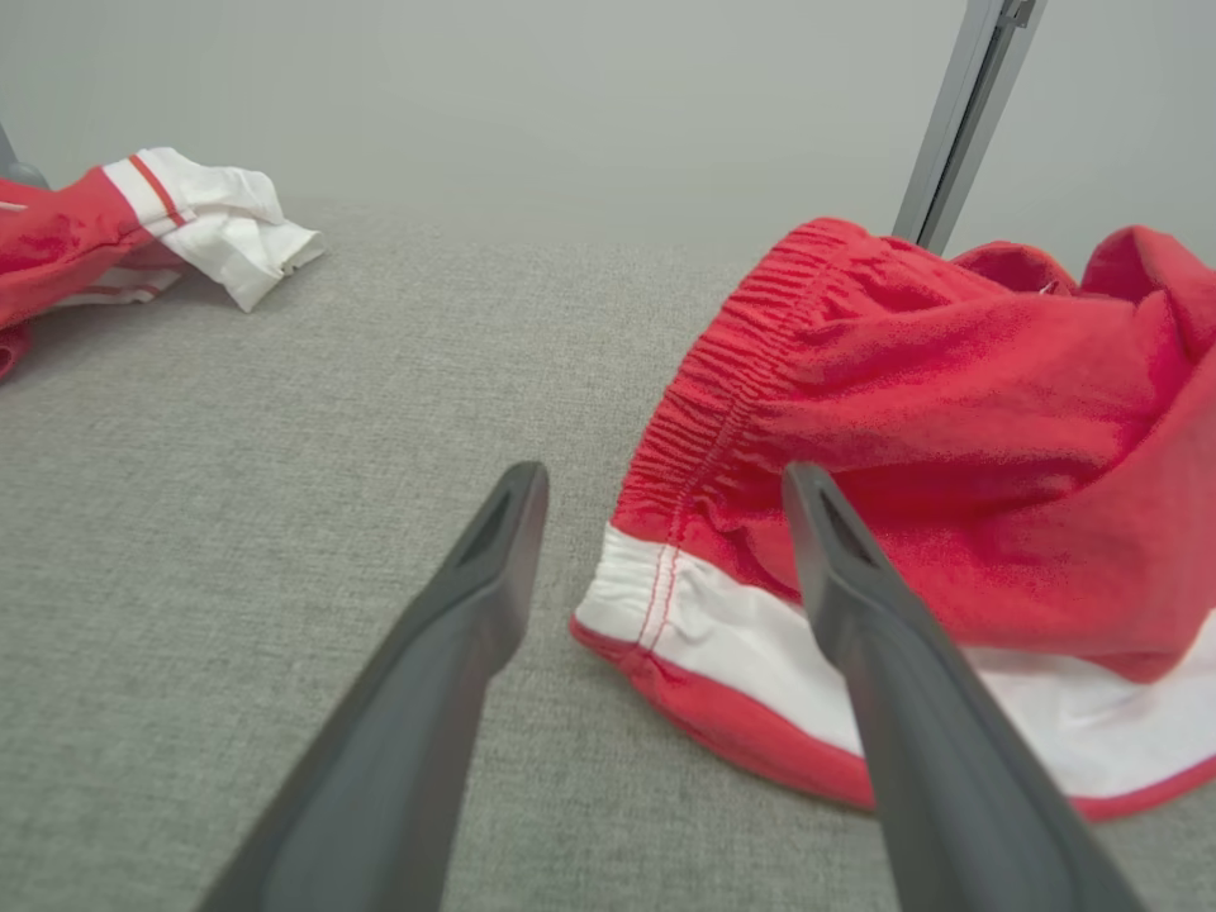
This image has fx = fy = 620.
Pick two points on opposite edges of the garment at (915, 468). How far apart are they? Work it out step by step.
Real span ~ 15.6 cm
Edge pixels: (745, 278), (1198, 783)
Apparent span = sqrt((1198 - 745)**2 + (783 - 278)**2) = 678 px
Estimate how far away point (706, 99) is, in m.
0.579
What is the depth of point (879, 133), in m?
0.591
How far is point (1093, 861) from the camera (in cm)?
4.9
